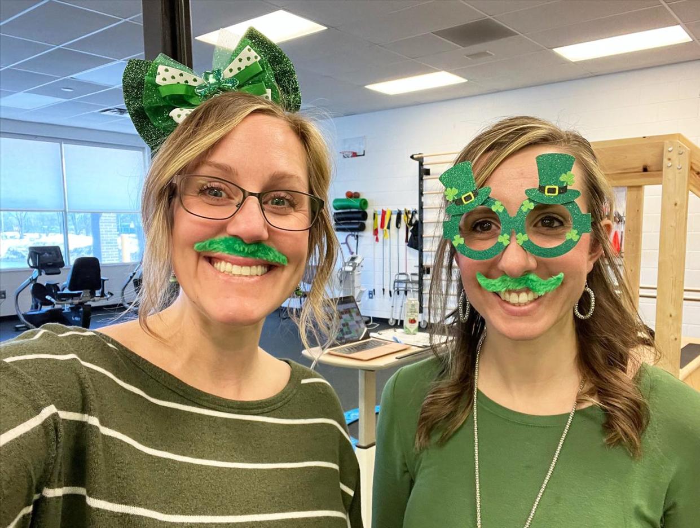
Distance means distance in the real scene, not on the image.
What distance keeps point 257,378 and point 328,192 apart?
0.40 meters

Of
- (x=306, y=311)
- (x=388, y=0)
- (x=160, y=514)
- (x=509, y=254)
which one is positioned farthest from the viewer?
(x=388, y=0)

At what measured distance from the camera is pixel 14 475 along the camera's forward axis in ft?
2.10

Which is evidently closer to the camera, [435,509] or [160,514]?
[160,514]

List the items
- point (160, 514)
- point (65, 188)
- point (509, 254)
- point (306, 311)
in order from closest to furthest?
1. point (160, 514)
2. point (509, 254)
3. point (306, 311)
4. point (65, 188)

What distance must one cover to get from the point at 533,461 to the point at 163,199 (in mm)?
800

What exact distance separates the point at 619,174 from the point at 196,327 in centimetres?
171

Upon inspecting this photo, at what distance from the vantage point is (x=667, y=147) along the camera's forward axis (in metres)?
1.82

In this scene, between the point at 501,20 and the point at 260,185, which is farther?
the point at 501,20

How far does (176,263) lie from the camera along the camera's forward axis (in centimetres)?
95

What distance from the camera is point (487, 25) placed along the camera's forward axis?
162 inches

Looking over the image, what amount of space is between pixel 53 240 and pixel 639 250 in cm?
862

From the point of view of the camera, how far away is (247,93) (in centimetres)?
104

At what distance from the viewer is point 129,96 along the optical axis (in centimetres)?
111

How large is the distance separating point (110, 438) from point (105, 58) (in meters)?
5.06

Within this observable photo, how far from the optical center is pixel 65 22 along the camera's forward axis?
4.16 m

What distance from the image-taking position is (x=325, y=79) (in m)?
5.66

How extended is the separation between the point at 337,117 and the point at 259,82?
684 centimetres

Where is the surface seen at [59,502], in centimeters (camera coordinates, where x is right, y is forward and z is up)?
(-37, 71, -31)

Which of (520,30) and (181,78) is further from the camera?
(520,30)

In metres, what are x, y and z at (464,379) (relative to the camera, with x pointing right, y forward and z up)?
(0.23, 1.13, -0.24)

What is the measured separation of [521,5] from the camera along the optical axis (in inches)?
146

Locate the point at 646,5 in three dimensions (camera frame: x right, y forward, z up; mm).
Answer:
(2011, 3744, 1753)
